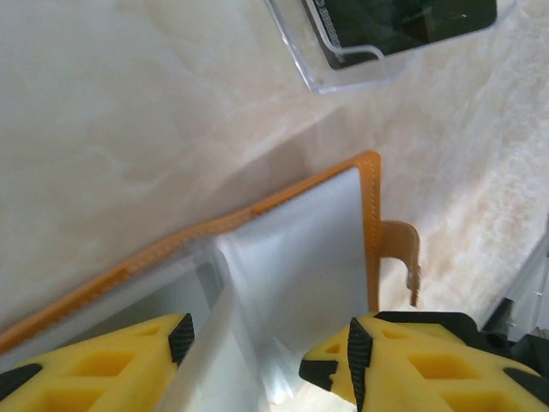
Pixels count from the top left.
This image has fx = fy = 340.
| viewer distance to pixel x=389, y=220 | 7.0 inches. |
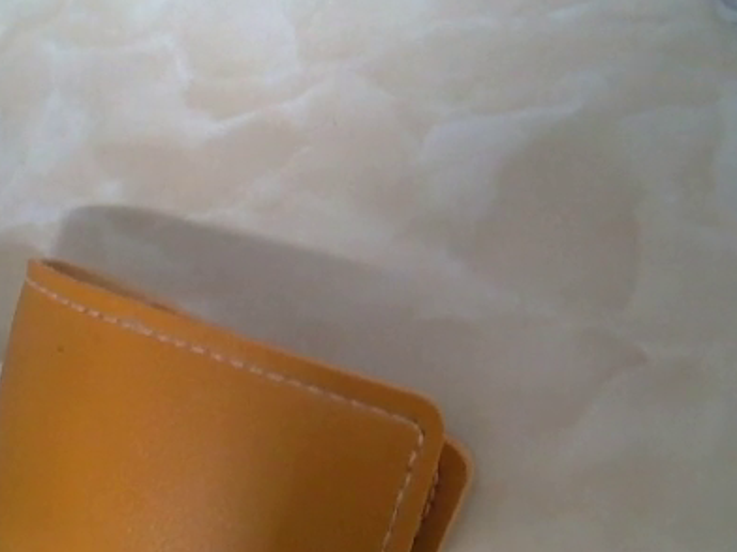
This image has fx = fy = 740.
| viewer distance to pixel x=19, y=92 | 5.1 inches. |
